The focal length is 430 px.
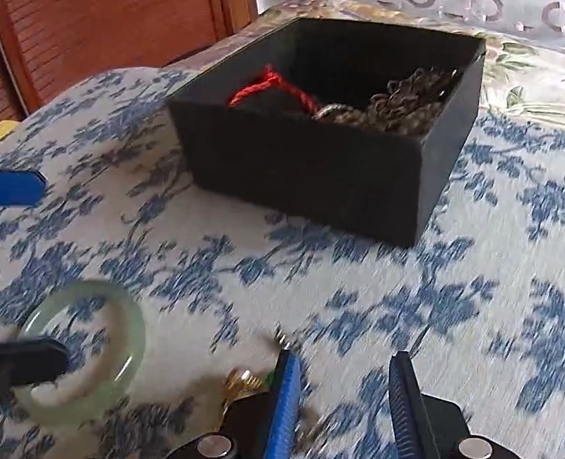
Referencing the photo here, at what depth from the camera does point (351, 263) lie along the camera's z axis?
180 millimetres

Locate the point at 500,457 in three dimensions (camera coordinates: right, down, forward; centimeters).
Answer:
(4.0, 4.3, 6.6)

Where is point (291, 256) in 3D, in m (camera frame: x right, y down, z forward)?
(0.004, 0.012, 0.189)

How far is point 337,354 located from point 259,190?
0.301 feet

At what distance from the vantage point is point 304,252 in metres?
0.189

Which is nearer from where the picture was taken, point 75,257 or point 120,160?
point 75,257

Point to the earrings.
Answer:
[252,386]

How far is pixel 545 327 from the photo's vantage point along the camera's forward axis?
139mm

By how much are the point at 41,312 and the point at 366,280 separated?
159 millimetres

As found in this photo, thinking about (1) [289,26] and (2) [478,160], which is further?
(1) [289,26]

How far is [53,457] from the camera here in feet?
0.443

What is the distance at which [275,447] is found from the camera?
0.079 m

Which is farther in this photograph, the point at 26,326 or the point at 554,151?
the point at 554,151

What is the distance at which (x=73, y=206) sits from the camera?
25.2 cm

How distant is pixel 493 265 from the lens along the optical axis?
0.165m

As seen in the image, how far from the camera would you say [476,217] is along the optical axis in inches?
7.37

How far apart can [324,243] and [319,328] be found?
0.045m

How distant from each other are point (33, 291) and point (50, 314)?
25 millimetres
